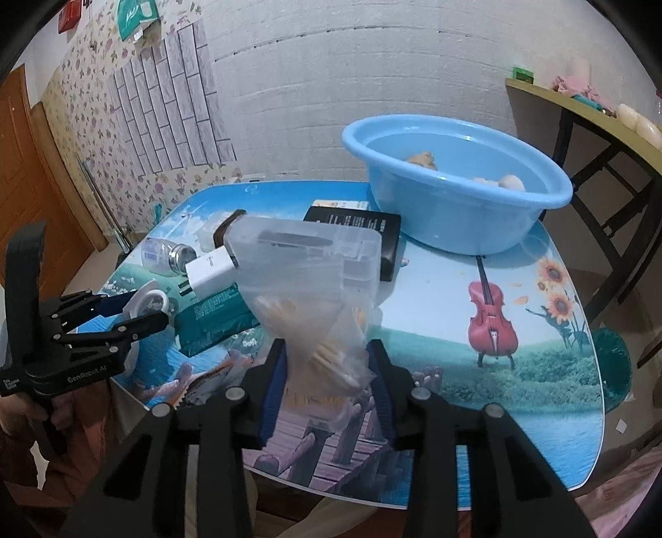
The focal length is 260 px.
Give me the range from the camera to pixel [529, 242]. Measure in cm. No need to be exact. Around 23 cm
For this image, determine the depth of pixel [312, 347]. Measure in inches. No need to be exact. Around 5 in
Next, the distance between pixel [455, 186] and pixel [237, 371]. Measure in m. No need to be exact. Around 0.19 m
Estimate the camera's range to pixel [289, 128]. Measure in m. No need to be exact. Around 0.71 m
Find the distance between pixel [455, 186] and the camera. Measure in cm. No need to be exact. Around 14 cm
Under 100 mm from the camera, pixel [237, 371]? No
